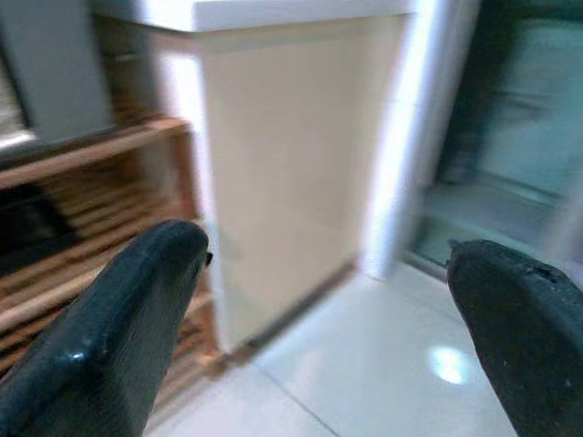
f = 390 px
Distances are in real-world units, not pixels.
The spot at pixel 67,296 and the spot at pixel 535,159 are 38.7 inches apart.
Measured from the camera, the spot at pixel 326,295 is 41.7 inches away.
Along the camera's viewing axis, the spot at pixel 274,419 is 31.7 inches out.
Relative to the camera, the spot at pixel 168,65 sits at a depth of 20.4 inches.
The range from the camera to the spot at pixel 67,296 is 20.8 inches.
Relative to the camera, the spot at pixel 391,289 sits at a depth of 42.3 inches.
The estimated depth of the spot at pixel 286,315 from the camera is 39.6 inches.
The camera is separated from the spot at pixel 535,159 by 35.2 inches.
